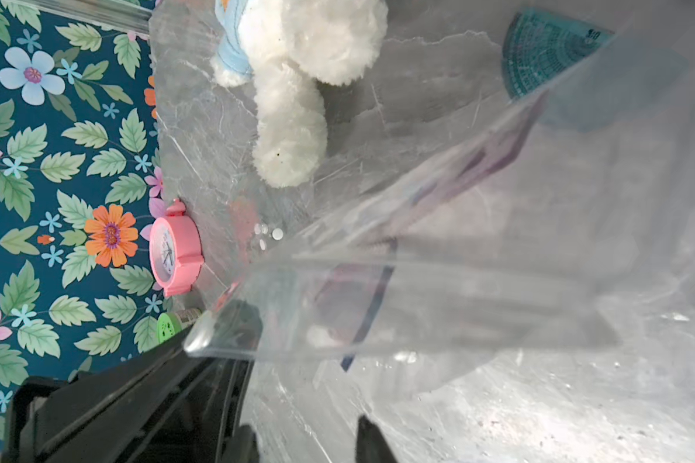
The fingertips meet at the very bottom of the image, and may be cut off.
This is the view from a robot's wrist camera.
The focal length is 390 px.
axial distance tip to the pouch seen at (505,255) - 176 millimetres.
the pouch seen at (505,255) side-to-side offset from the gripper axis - Right: 145 millimetres.
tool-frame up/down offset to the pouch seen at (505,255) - Down: 56 millimetres.
